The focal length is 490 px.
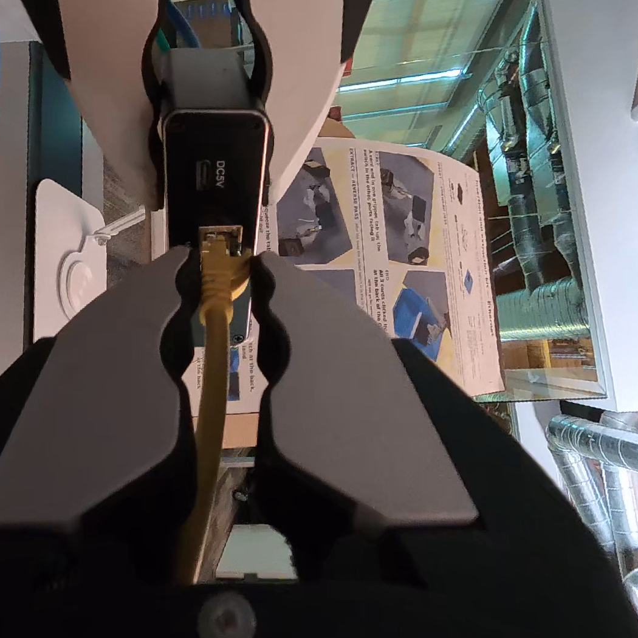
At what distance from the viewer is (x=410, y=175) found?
0.567m

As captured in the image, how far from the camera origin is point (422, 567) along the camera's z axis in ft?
0.212

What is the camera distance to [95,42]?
11.8 centimetres

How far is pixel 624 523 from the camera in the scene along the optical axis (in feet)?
10.972

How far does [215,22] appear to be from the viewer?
3.344 meters

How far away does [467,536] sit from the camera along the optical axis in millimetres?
69

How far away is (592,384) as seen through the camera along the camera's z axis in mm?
2988

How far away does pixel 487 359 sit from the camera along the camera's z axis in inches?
25.20

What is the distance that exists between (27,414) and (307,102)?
0.385ft

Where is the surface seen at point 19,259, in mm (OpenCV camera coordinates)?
(-292, -59, 427)

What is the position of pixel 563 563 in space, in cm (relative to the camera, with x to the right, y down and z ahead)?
(2.8, 2.9, 6.8)

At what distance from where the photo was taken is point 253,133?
0.123 m

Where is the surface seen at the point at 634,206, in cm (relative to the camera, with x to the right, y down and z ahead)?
(157.8, -60.9, 283.1)
